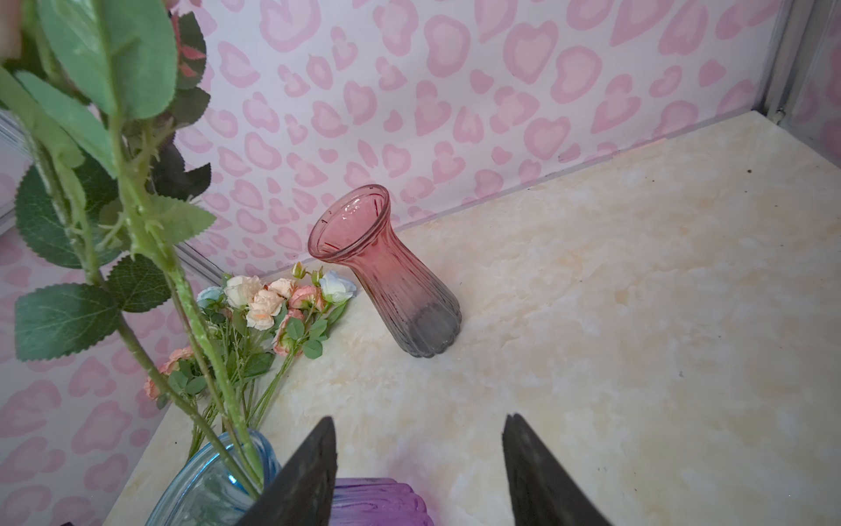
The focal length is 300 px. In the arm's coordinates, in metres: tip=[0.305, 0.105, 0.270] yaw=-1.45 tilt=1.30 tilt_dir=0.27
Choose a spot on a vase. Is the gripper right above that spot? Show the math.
Vase: at (425, 327)
Spot straight below the gripper: below the image
Error right in the image ≈ -0.085 m
Error up in the image ≈ 0.181 m
Image right, in the arm's axes = (cos(yaw), sin(yaw)) = (cos(-1.45), sin(-1.45)) = (0.121, -0.993)
Image up, in the arm's axes = (-sin(yaw), cos(yaw)) = (0.993, 0.121)
Move = error right × image right + error up × image up = -0.085 × (0.121, -0.993) + 0.181 × (0.993, 0.121) = (0.169, 0.106) m
Goal = tip + move = (0.305, 0.105) + (0.169, 0.106) = (0.474, 0.211) m
Length of the move = √(0.169² + 0.106²) = 0.199 m
Lined up (within 0.02 m)? 0.199 ≥ 0.02, so no
